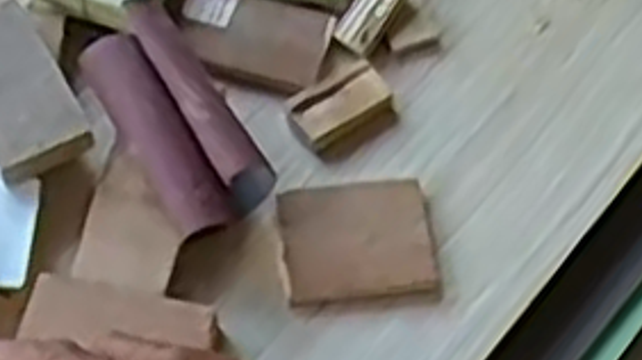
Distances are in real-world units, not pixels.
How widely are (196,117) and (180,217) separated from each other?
0.041 metres

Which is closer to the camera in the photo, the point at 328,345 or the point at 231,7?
the point at 328,345

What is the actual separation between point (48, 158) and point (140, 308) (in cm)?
7.7

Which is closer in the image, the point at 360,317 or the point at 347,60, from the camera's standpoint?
the point at 360,317

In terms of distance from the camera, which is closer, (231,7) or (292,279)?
(292,279)

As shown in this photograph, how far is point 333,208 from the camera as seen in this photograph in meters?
0.560

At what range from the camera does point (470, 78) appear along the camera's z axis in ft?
2.001

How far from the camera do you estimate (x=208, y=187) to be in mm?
530

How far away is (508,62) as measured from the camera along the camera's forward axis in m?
0.613

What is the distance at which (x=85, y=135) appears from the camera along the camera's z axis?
54.7cm

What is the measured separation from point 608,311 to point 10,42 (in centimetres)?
28.9

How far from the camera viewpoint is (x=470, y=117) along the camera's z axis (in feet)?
1.970

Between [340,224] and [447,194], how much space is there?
55 mm

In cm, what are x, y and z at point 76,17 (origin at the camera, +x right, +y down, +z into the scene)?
(-10.9, -7.3, 59.1)

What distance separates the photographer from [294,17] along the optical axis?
612 millimetres

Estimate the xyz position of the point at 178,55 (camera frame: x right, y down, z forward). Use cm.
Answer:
(-5.9, -5.2, 55.3)

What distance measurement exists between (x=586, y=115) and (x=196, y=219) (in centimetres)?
18.6

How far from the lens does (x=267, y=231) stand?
558mm

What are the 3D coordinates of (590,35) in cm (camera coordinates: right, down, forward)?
(12.5, -6.7, 61.6)

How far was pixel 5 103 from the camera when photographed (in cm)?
55.2

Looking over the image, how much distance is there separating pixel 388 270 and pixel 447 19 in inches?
5.38
